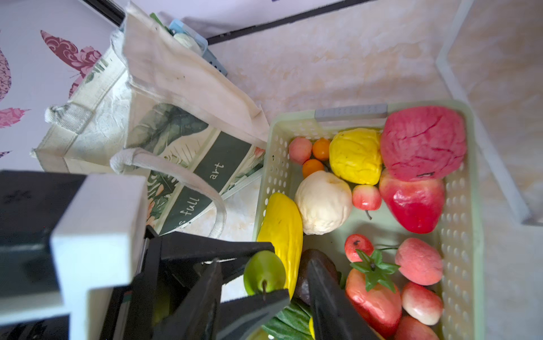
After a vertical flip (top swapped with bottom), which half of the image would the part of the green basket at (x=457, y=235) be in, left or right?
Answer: Right
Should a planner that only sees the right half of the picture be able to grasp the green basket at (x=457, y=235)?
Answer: Yes
